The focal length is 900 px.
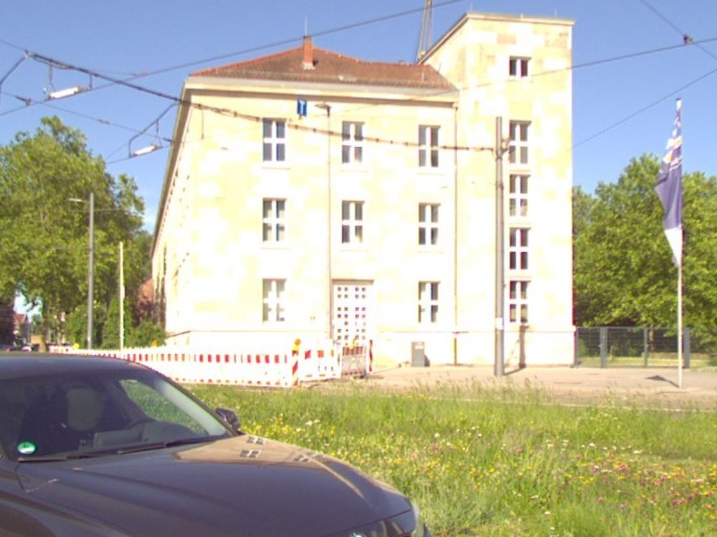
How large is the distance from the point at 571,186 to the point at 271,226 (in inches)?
540

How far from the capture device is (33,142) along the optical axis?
63711 millimetres

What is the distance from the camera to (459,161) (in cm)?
4169

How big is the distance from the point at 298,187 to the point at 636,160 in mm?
37786

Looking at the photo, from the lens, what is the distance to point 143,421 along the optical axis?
16.6 feet

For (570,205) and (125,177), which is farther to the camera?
(125,177)

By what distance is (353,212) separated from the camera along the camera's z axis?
41.0 metres

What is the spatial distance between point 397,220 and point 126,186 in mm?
31635

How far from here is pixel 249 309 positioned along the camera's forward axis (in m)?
39.1

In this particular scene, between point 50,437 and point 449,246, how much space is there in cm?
3700

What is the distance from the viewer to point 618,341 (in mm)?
70641

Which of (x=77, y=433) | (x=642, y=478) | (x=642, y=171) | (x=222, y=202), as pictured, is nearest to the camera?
(x=77, y=433)

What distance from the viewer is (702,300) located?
70.5 meters

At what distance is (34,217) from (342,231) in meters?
29.7

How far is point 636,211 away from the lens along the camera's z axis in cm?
6706

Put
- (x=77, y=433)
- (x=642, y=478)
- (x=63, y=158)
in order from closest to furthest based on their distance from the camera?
(x=77, y=433) → (x=642, y=478) → (x=63, y=158)

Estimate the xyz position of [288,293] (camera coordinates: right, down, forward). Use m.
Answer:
(-3.16, 1.07, 39.62)

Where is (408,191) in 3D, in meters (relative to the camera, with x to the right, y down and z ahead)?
(2.22, -3.38, 41.42)

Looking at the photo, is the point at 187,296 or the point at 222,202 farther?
the point at 187,296

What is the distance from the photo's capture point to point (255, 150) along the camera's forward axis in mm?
39749

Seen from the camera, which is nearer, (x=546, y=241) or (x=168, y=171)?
(x=546, y=241)

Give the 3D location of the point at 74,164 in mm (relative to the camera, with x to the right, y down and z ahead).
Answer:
(-20644, -7348, 63856)

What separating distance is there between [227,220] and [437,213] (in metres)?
9.74
